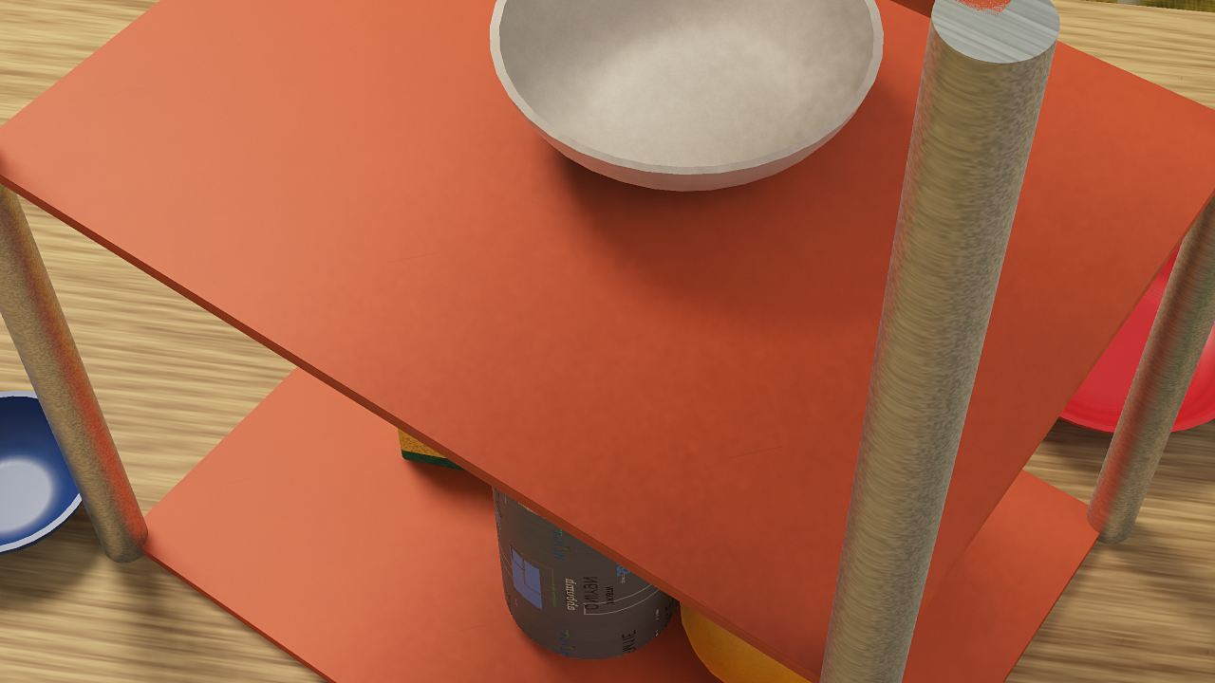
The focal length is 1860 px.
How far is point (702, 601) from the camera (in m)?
0.497
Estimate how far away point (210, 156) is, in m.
0.599
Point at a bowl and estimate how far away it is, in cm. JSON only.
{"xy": [686, 82], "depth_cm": 61.1}
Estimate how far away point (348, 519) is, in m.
0.790
